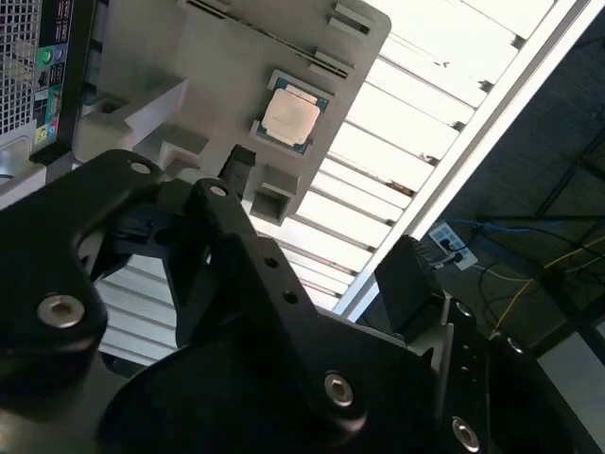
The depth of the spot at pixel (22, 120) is 291 millimetres.
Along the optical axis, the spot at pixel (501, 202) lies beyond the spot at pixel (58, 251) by 1182 millimetres.
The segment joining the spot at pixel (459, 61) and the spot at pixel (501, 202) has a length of 1077 millimetres.
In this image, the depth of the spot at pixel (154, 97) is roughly 273 millimetres.
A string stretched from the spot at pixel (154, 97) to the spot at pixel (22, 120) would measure 114 millimetres.
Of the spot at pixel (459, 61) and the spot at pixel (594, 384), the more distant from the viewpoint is the spot at pixel (594, 384).
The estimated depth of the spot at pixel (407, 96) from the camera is 334 millimetres.
